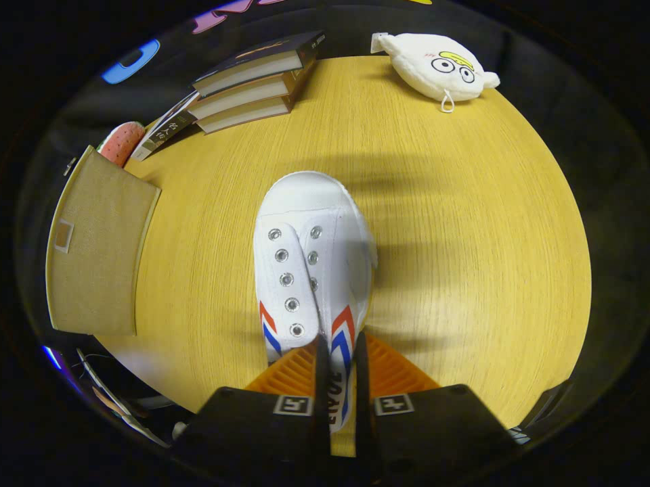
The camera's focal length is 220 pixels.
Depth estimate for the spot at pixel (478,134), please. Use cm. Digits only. 19.2
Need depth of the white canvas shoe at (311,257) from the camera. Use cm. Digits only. 13.0
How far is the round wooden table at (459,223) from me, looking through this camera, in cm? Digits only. 16.7
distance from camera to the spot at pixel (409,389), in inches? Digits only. 2.8
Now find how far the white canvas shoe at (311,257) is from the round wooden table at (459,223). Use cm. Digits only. 13.3
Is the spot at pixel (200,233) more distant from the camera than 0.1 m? yes
